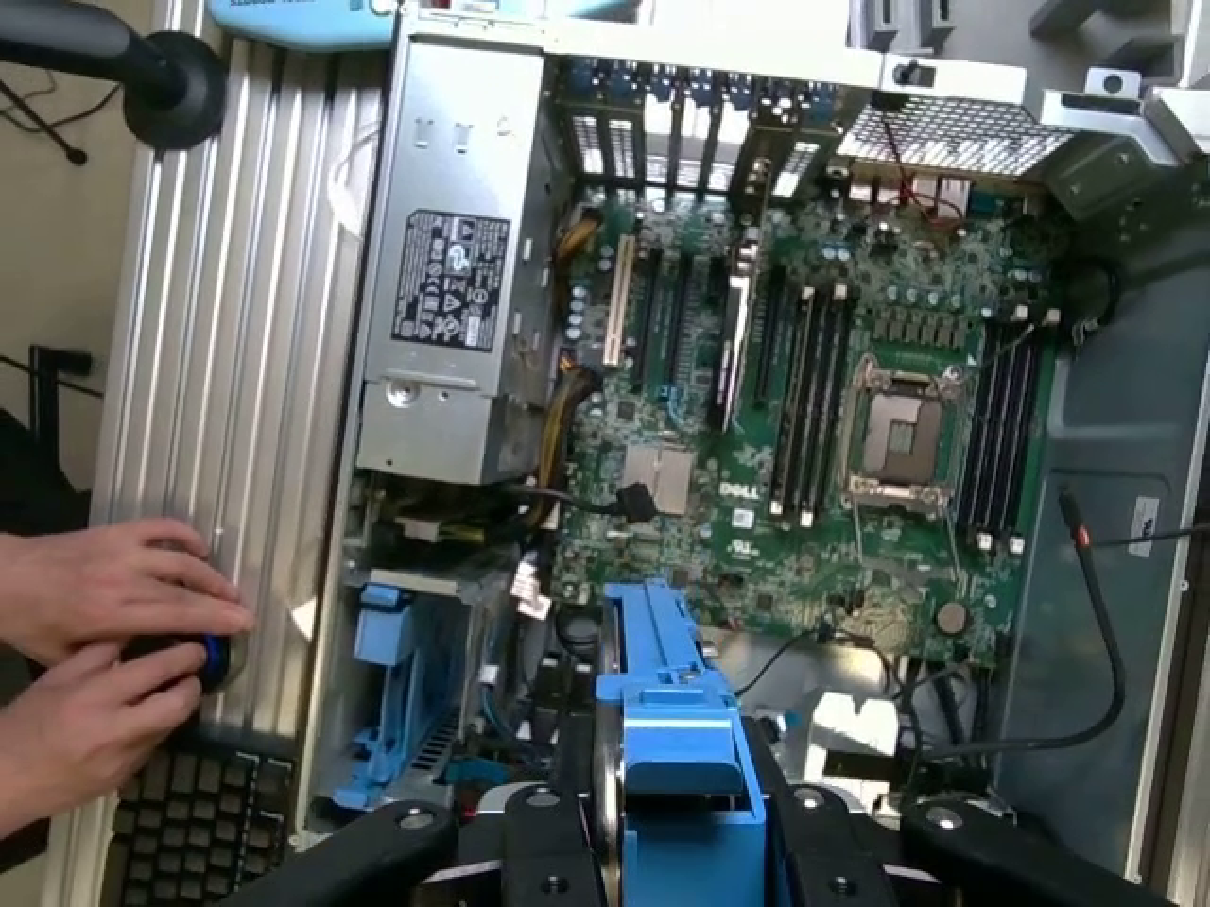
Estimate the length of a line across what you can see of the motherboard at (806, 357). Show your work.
Physical size ≈ 29.6 cm
Edge pixels: (772, 632), (828, 192)
Size in pixels = √((828 − 772)² + (632 − 192)²) = 444 px
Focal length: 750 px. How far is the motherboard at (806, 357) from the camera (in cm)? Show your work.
Depth = focal length × physical size ÷ size in pixels = 750 × 29.6 ÷ 444 = 50.0 cm
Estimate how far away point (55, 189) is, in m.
1.455
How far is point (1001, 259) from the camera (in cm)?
48.6
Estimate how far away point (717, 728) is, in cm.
10.6
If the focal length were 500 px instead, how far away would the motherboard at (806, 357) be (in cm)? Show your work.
Depth = focal length × physical size ÷ size in pixels = 500 × 29.6 ÷ 444 = 33.3 cm
